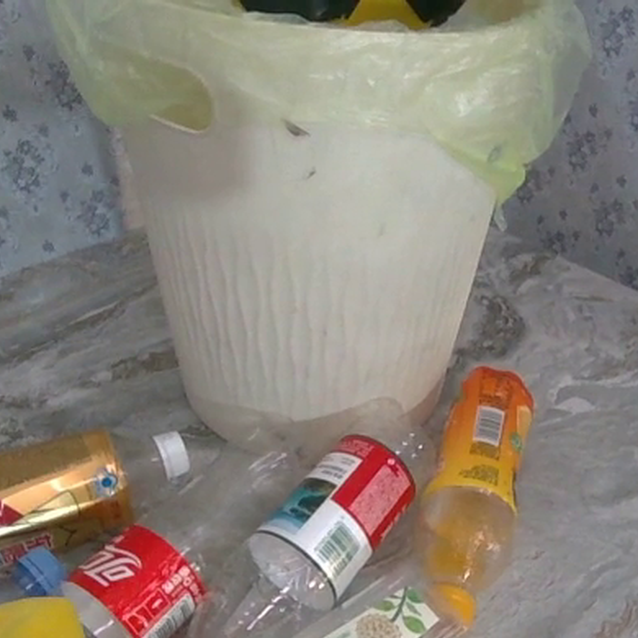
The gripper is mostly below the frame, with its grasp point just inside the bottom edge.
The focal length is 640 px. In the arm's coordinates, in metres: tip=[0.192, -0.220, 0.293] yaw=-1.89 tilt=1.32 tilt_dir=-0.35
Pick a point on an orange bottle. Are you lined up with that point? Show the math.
Orange bottle: at (476, 458)
Going straight down, the gripper lands: below the image
Gap right in the image ≈ 0.070 m
Gap up in the image ≈ 0.246 m
Image right, in the arm's axes = (cos(yaw), sin(yaw)) = (cos(-1.89), sin(-1.89)) = (-0.314, -0.949)
Image up, in the arm's axes = (-sin(yaw), cos(yaw)) = (0.949, -0.314)
Move = gap right × image right + gap up × image up = 0.070 × (-0.314, -0.949) + 0.246 × (0.949, -0.314) = (0.211, -0.144) m
New position = tip + move = (0.192, -0.220) + (0.211, -0.144) = (0.403, -0.364) m
Distance to move = √(0.211² + (-0.144)²) = 0.255 m
Lined up (within 0.02 m)? 0.255 ≥ 0.02, so no
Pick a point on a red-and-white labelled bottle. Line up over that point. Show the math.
Red-and-white labelled bottle: at (336, 511)
Going straight down, the gripper lands: below the image
Gap right in the image ≈ -0.017 m
Gap up in the image ≈ 0.191 m
Image right, in the arm's axes = (cos(yaw), sin(yaw)) = (cos(-1.89), sin(-1.89)) = (-0.314, -0.949)
Image up, in the arm's axes = (-sin(yaw), cos(yaw)) = (0.949, -0.314)
Move = gap right × image right + gap up × image up = -0.017 × (-0.314, -0.949) + 0.191 × (0.949, -0.314) = (0.187, -0.044) m
New position = tip + move = (0.192, -0.220) + (0.187, -0.044) = (0.379, -0.264) m
Distance to move = √(0.187² + (-0.044)²) = 0.192 m
Lined up before moving (within 0.02 m)? 0.192 ≥ 0.02, so no
